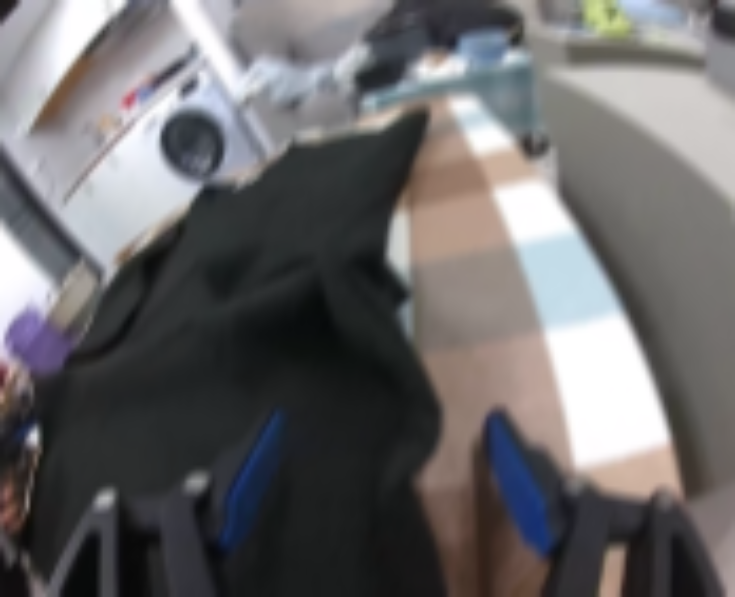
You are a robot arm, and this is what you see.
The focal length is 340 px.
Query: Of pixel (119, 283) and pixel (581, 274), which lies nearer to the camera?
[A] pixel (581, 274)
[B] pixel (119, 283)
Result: A
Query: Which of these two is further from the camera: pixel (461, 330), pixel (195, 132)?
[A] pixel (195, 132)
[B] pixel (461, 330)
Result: A
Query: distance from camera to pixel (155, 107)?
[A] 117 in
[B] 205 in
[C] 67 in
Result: C
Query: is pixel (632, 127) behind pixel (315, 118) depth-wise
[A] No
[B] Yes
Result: A
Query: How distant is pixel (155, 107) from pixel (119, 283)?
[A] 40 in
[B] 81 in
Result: B
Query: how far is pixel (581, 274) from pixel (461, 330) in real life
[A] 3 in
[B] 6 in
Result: A
